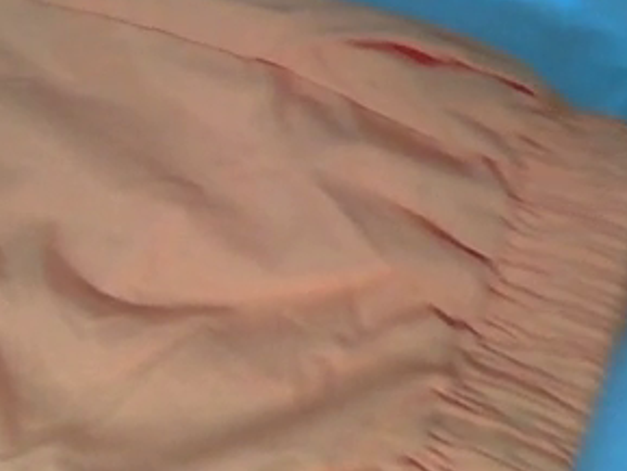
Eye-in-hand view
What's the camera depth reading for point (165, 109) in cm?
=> 35.3 cm
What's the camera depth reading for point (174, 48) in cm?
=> 36.1 cm
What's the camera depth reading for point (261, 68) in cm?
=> 33.2 cm
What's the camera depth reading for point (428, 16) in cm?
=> 36.2 cm
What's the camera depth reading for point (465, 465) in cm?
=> 26.3 cm
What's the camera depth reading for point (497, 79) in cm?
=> 29.2 cm
